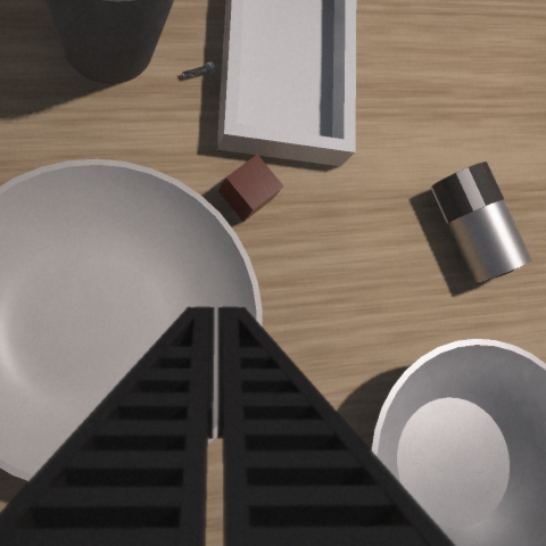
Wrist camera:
end effector advance needed to reach the battery = 8.0 inches.
the bolt side relative to gripper (left/right) = Left.
left/right shift for the cube = Right by 0.6 inches.
